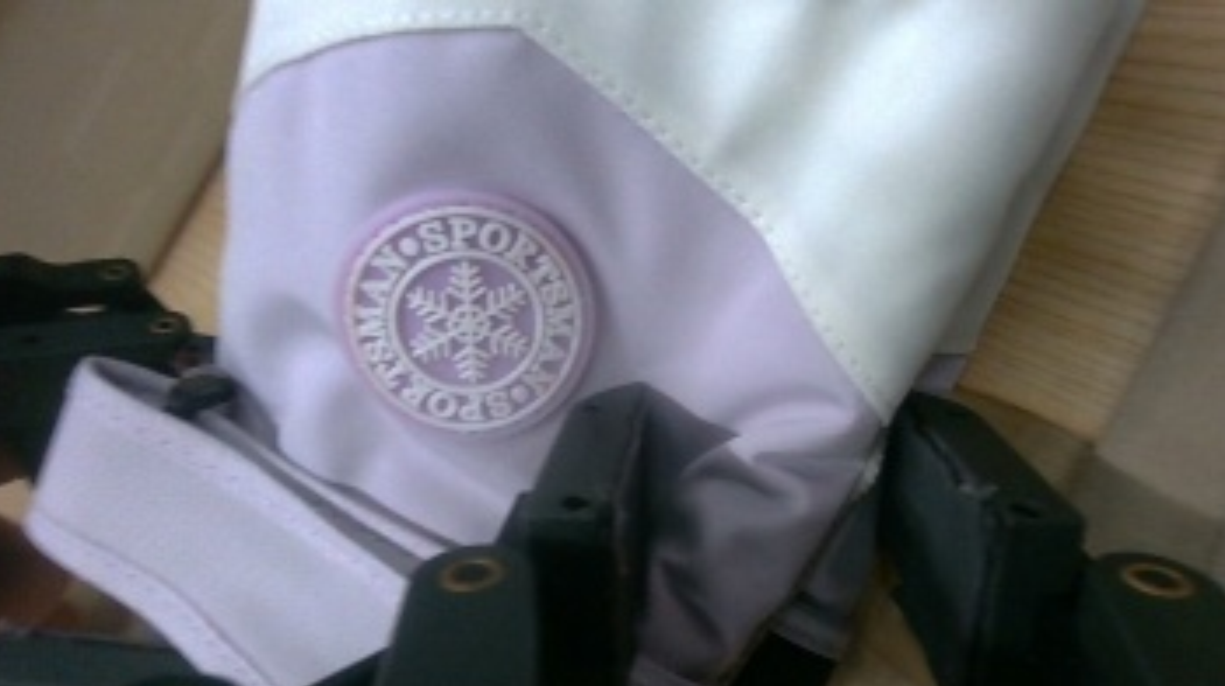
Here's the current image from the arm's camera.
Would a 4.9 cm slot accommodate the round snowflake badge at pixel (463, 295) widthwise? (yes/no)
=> Yes
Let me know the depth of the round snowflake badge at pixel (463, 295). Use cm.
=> Approx. 8.7 cm
